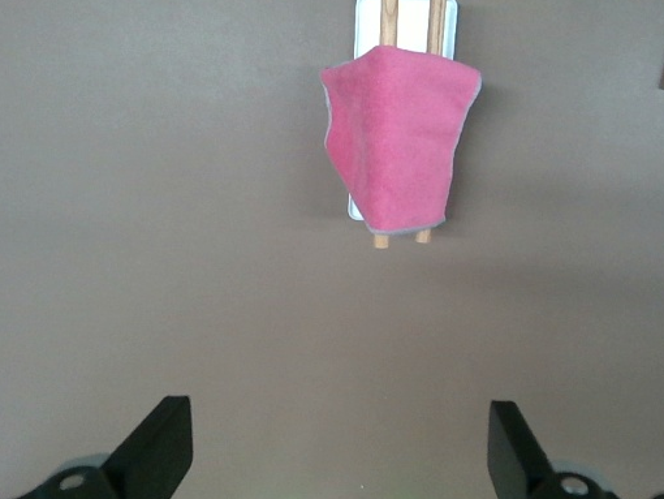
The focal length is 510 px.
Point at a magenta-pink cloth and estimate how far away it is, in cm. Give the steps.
Location: (400, 102)
Edges: (371, 230), (406, 51)
Span in pixels = √((406 − 371)² + (230 − 51)²) = 182 px
True span ≈ 15.7 cm
Depth = focal length × true span / span in pixels = 510 × 15.7 / 182 = 44.0 cm
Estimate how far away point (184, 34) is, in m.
0.543
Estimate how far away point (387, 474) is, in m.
0.663
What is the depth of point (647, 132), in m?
0.554
